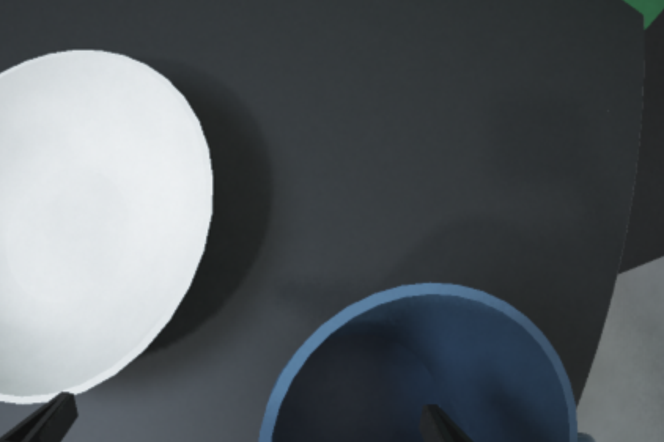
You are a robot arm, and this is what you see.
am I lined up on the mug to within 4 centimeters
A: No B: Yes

A

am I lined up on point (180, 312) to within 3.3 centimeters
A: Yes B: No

B

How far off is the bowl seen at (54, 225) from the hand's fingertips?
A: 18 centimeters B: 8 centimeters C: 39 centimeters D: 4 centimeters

A

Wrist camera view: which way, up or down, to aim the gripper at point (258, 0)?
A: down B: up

B

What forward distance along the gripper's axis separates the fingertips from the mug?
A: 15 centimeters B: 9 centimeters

B

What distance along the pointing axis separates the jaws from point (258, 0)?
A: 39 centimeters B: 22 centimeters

B

